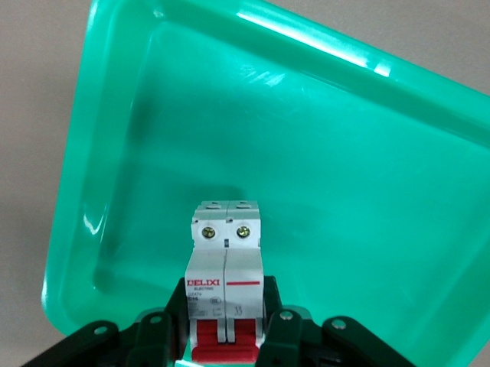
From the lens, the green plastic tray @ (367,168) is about 0.209 metres away.
